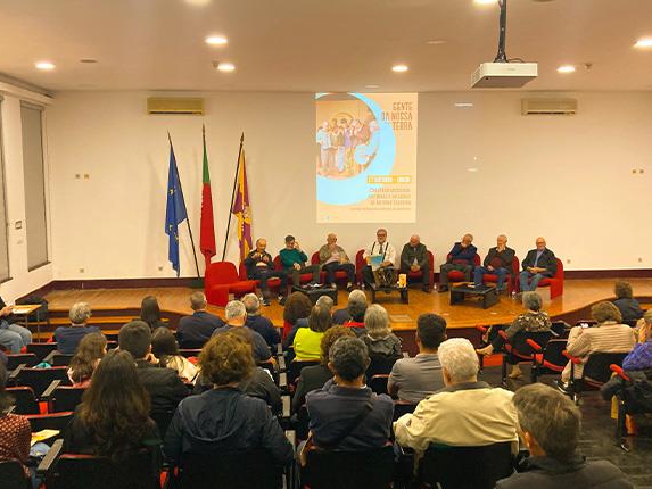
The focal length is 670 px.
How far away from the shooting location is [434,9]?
5708 millimetres

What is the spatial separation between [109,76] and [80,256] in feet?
11.2

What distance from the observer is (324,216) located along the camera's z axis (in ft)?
39.1

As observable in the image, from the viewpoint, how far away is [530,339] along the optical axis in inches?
257

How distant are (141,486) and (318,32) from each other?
193 inches

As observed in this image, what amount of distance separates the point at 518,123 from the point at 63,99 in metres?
7.94

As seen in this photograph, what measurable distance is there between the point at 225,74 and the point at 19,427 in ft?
23.6

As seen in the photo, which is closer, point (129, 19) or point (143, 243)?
point (129, 19)

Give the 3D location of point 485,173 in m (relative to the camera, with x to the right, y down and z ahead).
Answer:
(2.88, -1.28, 12.10)

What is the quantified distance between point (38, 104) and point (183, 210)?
113 inches

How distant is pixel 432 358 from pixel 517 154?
29.0 ft

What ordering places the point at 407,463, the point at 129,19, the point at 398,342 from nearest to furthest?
the point at 407,463, the point at 398,342, the point at 129,19

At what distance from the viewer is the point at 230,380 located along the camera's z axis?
9.92ft

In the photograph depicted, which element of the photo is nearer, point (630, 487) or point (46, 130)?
point (630, 487)

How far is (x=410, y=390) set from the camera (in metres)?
3.97

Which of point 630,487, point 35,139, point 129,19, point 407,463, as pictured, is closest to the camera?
point 630,487

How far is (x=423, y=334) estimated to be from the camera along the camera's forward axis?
13.5ft

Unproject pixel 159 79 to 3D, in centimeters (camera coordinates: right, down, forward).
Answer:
(-248, -247, 994)

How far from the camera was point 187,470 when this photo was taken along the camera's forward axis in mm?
2910

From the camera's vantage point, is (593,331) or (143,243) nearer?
(593,331)

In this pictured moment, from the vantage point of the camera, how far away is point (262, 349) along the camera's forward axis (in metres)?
5.07

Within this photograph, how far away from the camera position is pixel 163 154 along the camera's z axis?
11480mm

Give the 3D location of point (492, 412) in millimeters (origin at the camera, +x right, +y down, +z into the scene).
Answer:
(754, 762, 3041)
